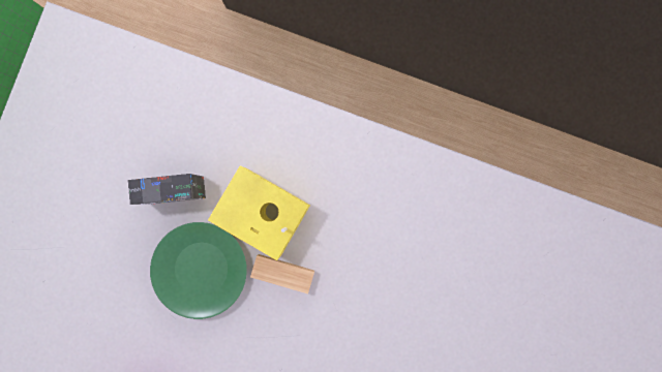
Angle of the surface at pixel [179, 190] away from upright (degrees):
90
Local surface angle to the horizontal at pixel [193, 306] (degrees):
30
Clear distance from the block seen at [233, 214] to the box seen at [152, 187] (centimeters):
3
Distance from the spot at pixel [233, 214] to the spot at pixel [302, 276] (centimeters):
14
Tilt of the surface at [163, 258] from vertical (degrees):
60
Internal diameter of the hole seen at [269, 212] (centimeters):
3
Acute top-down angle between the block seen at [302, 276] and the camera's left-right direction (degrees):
16
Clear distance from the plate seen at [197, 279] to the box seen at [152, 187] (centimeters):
3
